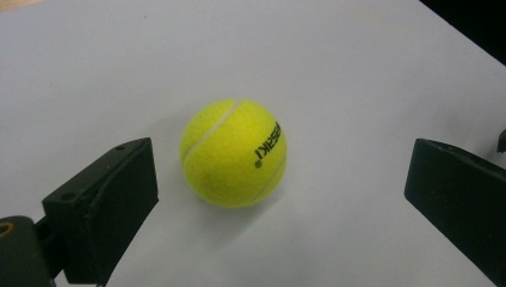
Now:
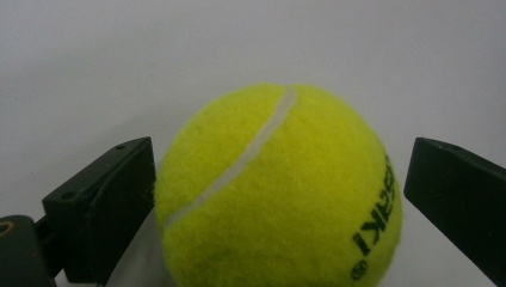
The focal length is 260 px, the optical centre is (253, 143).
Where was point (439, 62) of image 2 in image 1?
[355, 87]
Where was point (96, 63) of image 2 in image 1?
[140, 88]
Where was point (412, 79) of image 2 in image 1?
[335, 97]
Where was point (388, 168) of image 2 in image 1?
[277, 130]
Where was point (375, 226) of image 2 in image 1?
[264, 149]
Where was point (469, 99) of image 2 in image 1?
[373, 110]
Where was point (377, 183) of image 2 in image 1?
[269, 134]
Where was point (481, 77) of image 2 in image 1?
[384, 96]
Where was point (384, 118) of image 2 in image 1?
[314, 121]
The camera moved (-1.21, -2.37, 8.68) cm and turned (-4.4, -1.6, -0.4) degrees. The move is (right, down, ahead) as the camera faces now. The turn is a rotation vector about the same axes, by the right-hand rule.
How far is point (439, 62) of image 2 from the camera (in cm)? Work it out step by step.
Match in image 1: (355, 87)
Lens distortion: small
Corrected for the turn = (355, 87) rotated by (4.4, 1.6, 0.4) degrees = (366, 66)
Shift in x = 366 − 439 = -73 px
Pixels from centre = 366 − 253 = 113 px
Depth = (focal length × move right − pixels from centre × move ahead) / shift = (260 × (-1.21) − 113 × 8.68) / (-73) = (-314.6 − 980.84) / (-73) = -1295.44 / (-73) = 17.7 cm
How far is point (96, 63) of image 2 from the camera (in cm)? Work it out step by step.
Match in image 1: (140, 88)
Lens distortion: small
Corrected for the turn = (140, 88) rotated by (4.4, 1.6, 0.4) degrees = (147, 67)
Shift in x = 147 − 96 = 51 px
Pixels from centre = 147 − 253 = -106 px
Depth = (focal length × move right − pixels from centre × move ahead) / shift = (260 × (-1.21) − (-106) × 8.68) / 51 = (-314.6 − (-920.08)) / 51 = 605.48 / 51 = 11.9 cm
